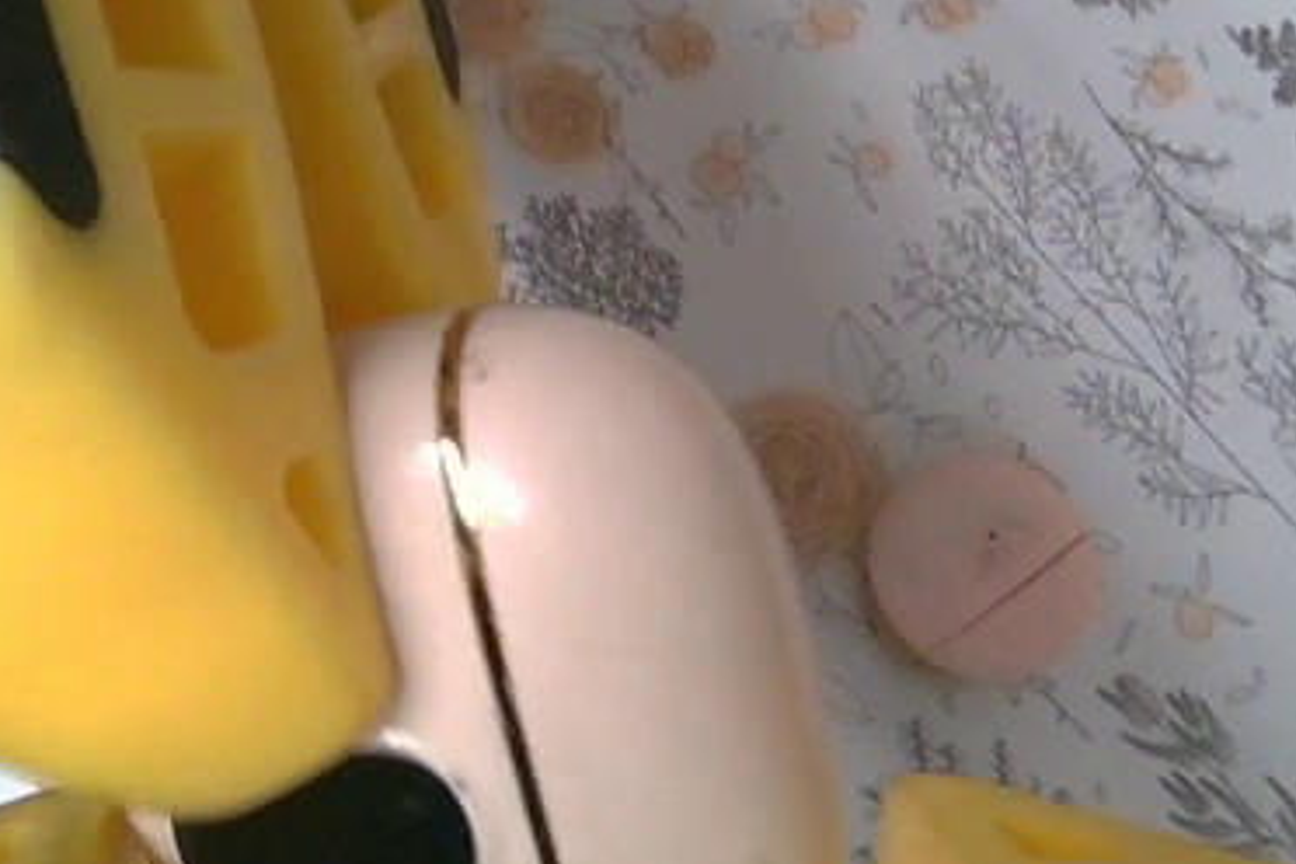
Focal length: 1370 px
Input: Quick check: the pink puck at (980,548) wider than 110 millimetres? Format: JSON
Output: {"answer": false}
